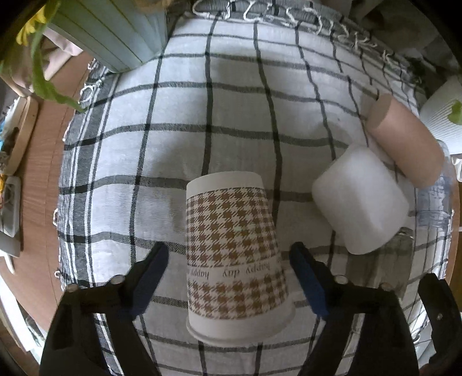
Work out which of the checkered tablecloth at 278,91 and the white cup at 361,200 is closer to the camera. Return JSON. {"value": "white cup"}
